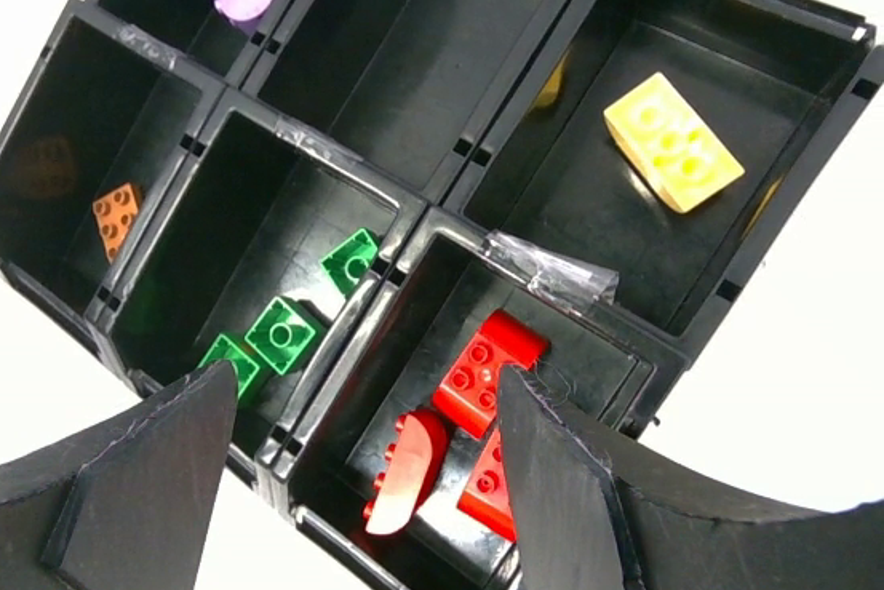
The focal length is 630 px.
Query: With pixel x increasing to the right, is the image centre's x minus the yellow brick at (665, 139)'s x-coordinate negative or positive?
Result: negative
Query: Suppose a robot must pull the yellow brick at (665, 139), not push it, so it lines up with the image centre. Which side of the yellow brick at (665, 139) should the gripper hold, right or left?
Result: left
